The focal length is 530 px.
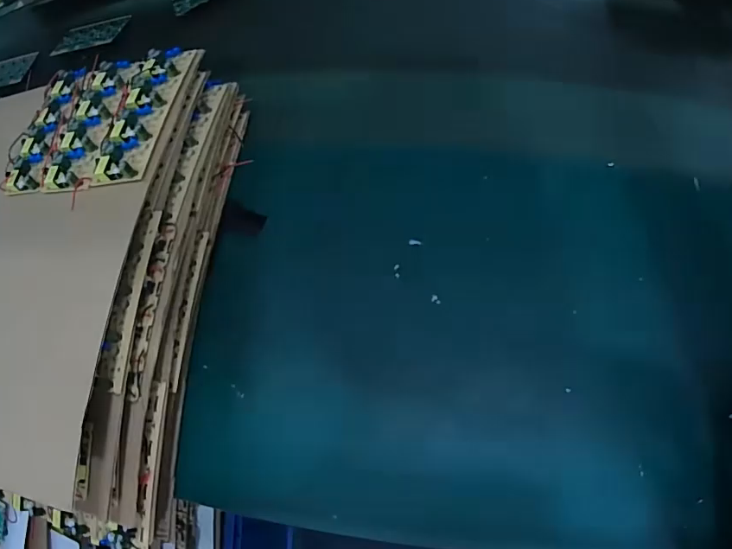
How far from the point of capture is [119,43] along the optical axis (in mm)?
650

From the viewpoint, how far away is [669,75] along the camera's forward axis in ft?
1.570

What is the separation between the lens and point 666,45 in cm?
49.8

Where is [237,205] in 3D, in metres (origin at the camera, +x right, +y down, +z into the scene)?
(-0.122, -0.067, 0.495)

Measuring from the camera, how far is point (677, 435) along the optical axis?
34.5 centimetres

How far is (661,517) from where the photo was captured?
32.6 cm

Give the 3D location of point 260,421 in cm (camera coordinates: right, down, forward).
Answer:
(-8.9, 11.9, 42.2)

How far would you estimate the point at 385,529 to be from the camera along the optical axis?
0.373m

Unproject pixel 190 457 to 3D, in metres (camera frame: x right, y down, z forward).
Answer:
(-0.154, 0.152, 0.422)

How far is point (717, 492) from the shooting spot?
32.1 cm

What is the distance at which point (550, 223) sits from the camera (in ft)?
1.403

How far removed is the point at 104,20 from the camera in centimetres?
67.8

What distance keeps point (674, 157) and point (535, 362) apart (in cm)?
24.5
